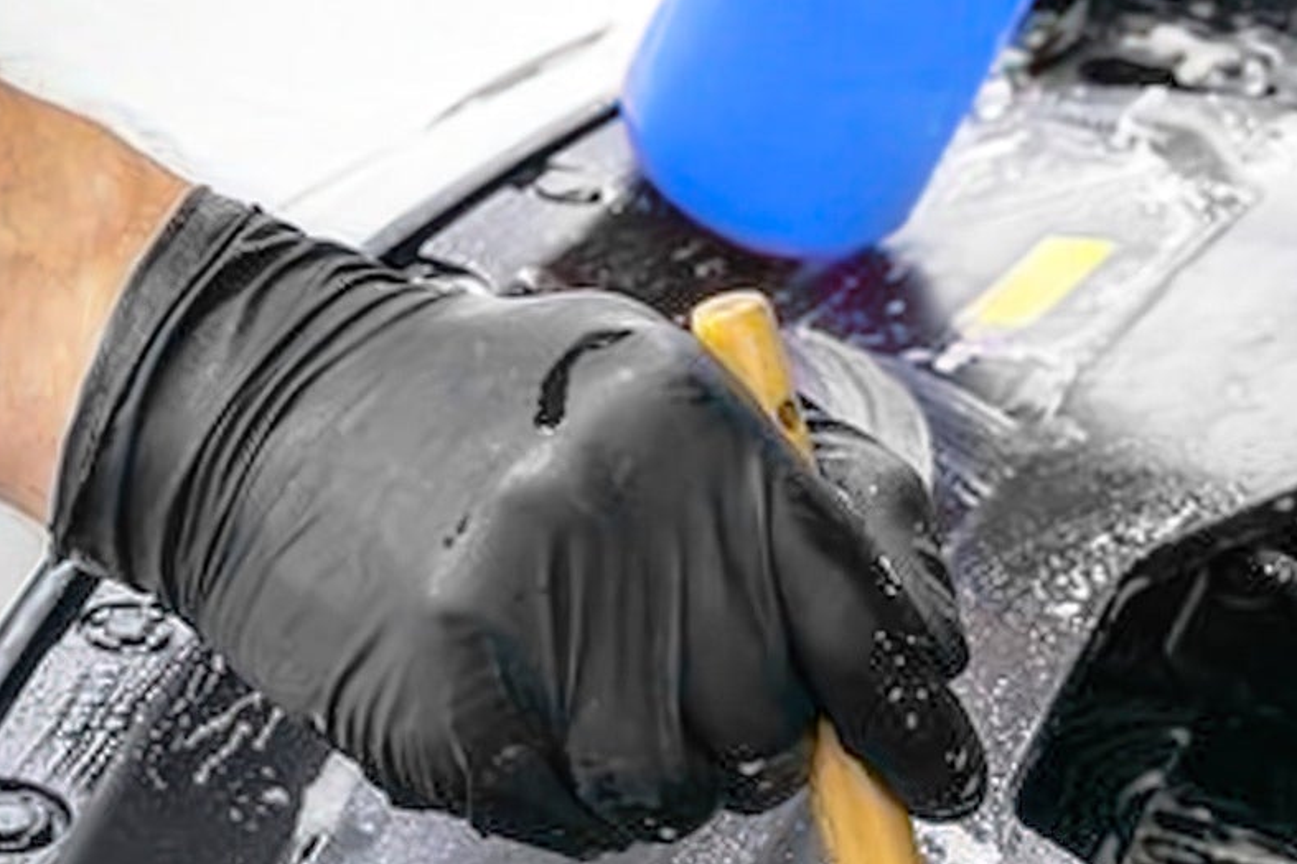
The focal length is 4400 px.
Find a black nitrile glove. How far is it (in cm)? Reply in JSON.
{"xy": [505, 541], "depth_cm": 79.2}
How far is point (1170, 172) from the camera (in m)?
1.18
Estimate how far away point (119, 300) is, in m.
0.85
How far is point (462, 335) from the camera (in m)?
0.82
